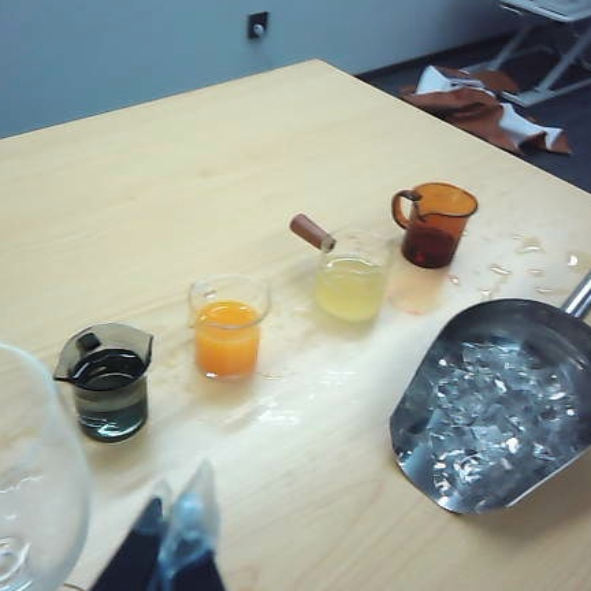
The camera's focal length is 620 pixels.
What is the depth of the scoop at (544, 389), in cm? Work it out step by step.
Real span ~ 12.2 cm
Opposite edges: (482, 303), (587, 449)
Span in the image = sqrt((587 - 482)**2 + (449 - 303)**2) = 180 px
Depth = focal length * real span / span in the image = 620 * 12.2 / 180 = 42.0 cm
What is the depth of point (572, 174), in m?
2.240
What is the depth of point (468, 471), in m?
0.403
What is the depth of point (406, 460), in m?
0.417
